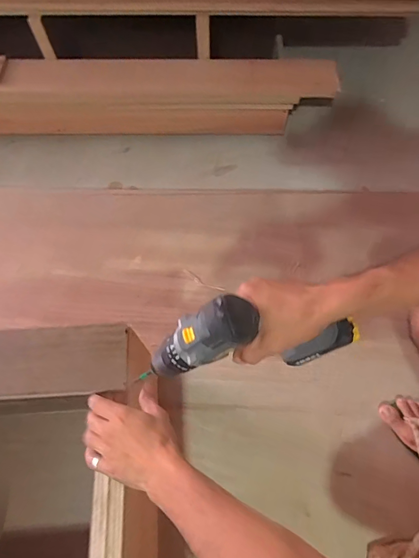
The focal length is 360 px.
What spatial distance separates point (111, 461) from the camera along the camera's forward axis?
448 mm

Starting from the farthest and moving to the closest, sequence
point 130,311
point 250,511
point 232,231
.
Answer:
point 232,231
point 130,311
point 250,511

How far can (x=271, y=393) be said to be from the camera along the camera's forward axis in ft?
2.76

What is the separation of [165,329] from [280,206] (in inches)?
19.26

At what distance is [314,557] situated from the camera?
0.28 metres

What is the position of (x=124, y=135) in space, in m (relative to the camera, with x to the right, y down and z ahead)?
(-0.316, -0.532, 1.346)

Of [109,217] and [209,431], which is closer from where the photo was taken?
[209,431]

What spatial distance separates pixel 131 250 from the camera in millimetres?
1020

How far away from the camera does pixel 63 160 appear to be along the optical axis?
140.1cm

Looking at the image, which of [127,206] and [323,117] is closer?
[127,206]

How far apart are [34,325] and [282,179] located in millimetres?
977

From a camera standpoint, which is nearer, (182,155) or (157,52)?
(157,52)

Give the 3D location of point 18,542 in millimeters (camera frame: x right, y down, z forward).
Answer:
(-373, 515, 708)

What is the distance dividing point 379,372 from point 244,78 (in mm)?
906

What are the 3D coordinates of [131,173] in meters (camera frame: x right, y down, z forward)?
(-0.318, -0.432, 1.482)

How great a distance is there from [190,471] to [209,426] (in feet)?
1.52

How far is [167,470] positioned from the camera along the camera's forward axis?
0.40m

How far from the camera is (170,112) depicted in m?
1.25

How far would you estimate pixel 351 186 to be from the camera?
4.481ft

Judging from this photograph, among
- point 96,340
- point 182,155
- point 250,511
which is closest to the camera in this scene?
point 250,511

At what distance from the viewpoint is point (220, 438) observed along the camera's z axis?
821 millimetres

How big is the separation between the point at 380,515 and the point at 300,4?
54.63 inches

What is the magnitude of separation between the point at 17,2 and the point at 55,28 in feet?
0.38
